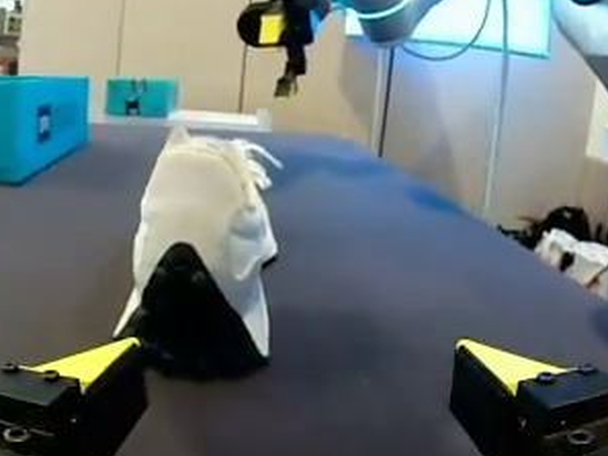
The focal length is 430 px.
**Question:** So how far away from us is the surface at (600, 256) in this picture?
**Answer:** 193.9 cm

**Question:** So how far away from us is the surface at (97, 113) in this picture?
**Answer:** 239.3 cm

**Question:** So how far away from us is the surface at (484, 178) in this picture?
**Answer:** 256.8 cm

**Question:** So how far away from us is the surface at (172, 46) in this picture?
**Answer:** 226.6 cm

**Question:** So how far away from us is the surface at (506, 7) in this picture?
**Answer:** 161.7 cm

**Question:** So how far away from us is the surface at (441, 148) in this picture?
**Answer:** 247.6 cm

